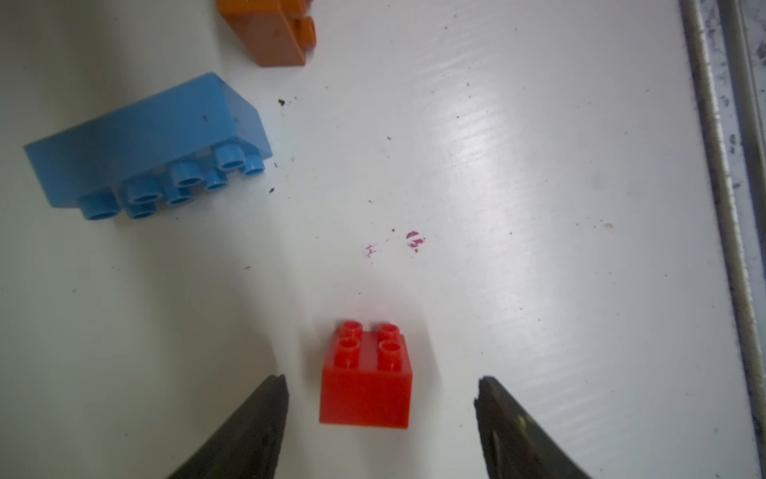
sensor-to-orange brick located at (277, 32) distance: 4 in
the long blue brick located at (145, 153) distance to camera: 3 in
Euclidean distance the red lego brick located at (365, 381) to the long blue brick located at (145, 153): 4 in
